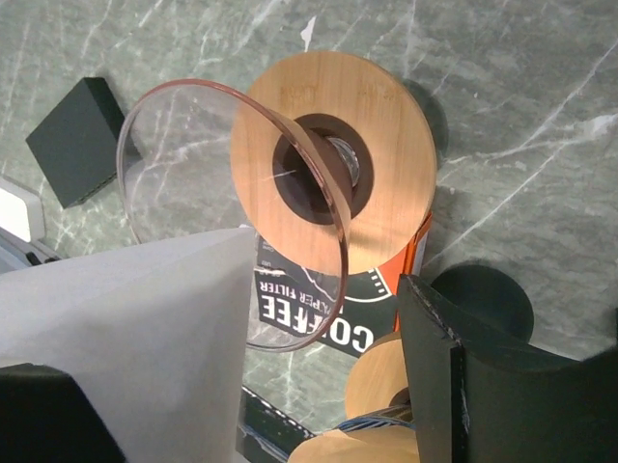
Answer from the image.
Compute the depth of point (82, 180) in camera coordinates. Answer in mm. 527 mm
Measure point (7, 211) to point (126, 33), straight line. Answer in mm. 371 mm
What's the z-distance of point (448, 414) from the camera? Answer in mm. 79 mm
Of the two, point (126, 33) and point (8, 77), which one is farther back? Point (8, 77)
Any idea how far point (272, 36) is from point (489, 155)? Answer in mm. 212 mm
